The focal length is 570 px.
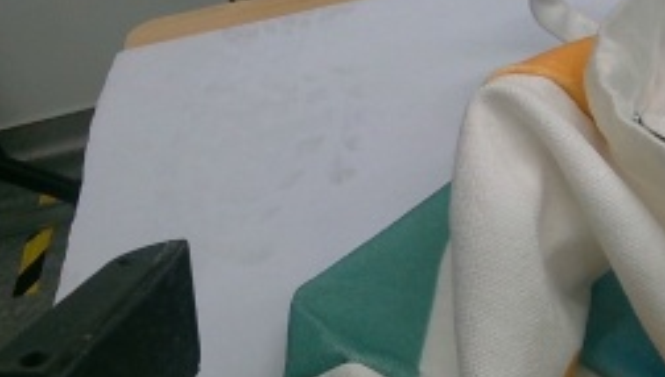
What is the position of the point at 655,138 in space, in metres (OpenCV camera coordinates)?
(0.075, -0.012, 0.127)

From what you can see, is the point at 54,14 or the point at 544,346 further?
the point at 54,14

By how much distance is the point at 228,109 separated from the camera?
31.3 cm

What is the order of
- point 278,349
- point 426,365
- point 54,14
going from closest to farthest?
1. point 426,365
2. point 278,349
3. point 54,14

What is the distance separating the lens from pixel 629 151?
133mm

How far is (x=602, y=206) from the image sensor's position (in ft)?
0.418

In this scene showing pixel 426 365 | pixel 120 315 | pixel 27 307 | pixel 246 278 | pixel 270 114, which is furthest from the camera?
pixel 27 307

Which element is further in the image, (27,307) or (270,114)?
(27,307)

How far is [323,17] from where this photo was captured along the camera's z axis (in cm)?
38.2

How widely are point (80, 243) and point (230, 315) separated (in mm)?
86

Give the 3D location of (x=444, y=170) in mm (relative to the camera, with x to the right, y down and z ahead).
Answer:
(49, -8, 244)

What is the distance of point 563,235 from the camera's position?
0.135m

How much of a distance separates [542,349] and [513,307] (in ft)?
0.037

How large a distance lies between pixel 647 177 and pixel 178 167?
210mm

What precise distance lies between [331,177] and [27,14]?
1.263m

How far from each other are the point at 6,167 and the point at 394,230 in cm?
123.0

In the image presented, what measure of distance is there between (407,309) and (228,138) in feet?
0.513

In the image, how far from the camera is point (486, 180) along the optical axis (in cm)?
13.3

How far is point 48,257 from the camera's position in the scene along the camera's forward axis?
1192 mm

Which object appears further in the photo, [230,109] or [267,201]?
[230,109]

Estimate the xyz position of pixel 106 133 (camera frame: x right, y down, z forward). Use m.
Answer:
(-0.118, -0.028, 0.315)

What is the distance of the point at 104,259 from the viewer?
239 mm

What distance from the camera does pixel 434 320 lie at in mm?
164
